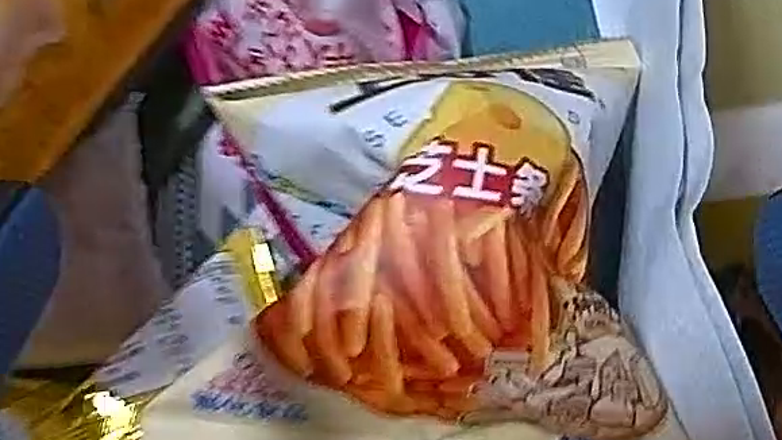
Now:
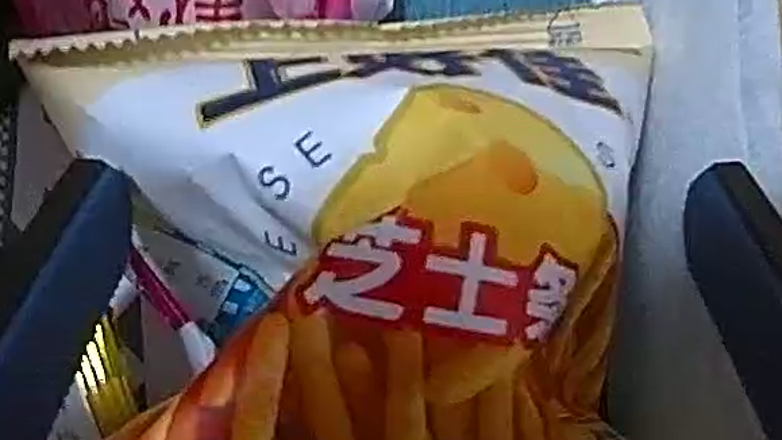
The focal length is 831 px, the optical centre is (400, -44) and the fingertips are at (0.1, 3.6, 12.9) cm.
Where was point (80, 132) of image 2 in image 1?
[254, 137]
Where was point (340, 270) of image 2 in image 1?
[408, 170]
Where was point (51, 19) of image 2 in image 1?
[229, 74]
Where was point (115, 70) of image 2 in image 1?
[275, 97]
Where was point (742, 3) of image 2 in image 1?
[682, 24]
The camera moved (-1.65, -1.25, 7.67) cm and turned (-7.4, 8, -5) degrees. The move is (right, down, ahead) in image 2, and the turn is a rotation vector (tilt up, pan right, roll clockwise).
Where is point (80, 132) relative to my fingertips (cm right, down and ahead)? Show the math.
Same point in image 1: (254, 137)
Lens distortion: noticeable, but triangulation still works here
Without the rotation = (254, 137) rotated by (7.4, -8, 5) degrees = (124, 13)
Disparity in y = 13 - 132 = -119 px
Pixels from centre = 13 - (-44) = 57 px
Depth = (focal length · move down - pixels from centre · move ahead) / disparity = (831 · (-1.25) - 57 · 7.67) / (-119) = (-1038.75 - 437.19) / (-119) = -1475.94 / (-119) = 12.4 cm
Right of the camera ≈ -5.1 cm
Down from the camera ≈ 2.8 cm
Offset = (right, down, depth) - fingertips = (-5.1, 2.8, 12.4) - (0.1, 3.6, 12.9) = (-5.2, -0.8, -0.5) cm
Between the fingers? no
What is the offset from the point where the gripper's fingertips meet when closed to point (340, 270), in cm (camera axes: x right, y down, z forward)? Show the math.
Same point in image 1: (408, 170)
Lens distortion: noticeable, but triangulation still works here
Without the rotation = (408, 170) rotated by (7.4, -8, 5) degrees = (279, 55)
Disparity in y = 55 - 270 = -215 px
Pixels from centre = 55 - (-44) = 99 px
Depth = (focal length · move down - pixels from centre · move ahead) / disparity = (831 · (-1.25) - 99 · 7.67) / (-215) = (-1038.75 - 759.33) / (-215) = -1798.08 / (-215) = 8.4 cm
Right of the camera = (x - centre x) · depth / focal length = (340 - 400) · 8.4 / 831 = -0.6 cm
Down from the camera = (y - centre y) · depth / focal length = (270 - (-44)) · 8.4 / 831 = 3.2 cm
Offset = (right, down, depth) - fingertips = (-0.6, 3.2, 8.4) - (0.1, 3.6, 12.9) = (-0.7, -0.4, -4.5) cm
Between the fingers? maybe
